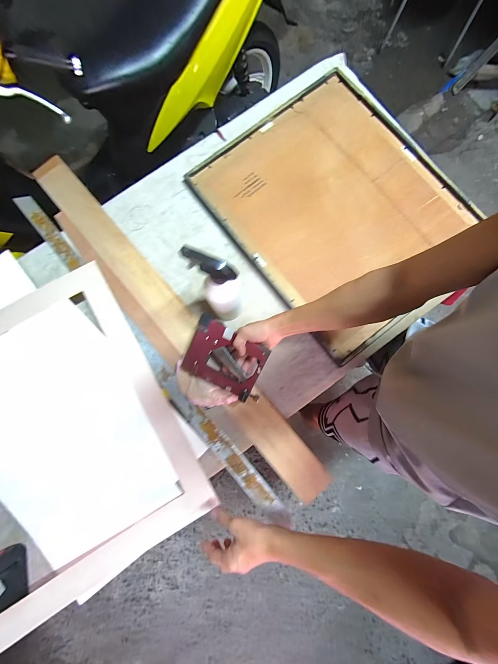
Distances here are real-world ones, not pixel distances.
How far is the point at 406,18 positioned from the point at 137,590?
339.2 centimetres

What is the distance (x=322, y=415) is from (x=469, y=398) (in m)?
0.528

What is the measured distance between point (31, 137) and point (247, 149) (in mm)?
1607

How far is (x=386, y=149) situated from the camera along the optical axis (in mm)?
625

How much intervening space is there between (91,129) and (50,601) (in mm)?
1664

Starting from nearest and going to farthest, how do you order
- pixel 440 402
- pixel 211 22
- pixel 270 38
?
pixel 440 402
pixel 211 22
pixel 270 38

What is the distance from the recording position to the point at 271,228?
0.606 meters

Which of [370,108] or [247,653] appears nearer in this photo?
[370,108]

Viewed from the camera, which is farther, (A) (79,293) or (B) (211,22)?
(B) (211,22)

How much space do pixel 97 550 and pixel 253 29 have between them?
170.1 centimetres

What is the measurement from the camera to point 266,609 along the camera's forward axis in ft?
3.865

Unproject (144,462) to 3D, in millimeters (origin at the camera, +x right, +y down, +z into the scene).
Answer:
(-219, 272, 516)

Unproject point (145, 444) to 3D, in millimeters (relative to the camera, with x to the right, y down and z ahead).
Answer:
(-219, 239, 525)

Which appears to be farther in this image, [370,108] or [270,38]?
[270,38]

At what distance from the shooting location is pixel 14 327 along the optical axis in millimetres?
544

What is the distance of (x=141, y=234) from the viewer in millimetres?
629

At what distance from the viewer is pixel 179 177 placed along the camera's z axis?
0.653 metres

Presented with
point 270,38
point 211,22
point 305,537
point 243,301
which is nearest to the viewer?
point 305,537

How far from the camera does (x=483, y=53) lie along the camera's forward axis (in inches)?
55.01

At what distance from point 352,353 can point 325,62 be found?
0.781 metres

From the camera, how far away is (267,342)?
51.2cm

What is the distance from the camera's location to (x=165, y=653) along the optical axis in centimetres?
116.7

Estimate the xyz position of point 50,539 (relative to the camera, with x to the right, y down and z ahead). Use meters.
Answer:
(-0.382, 0.399, 0.476)
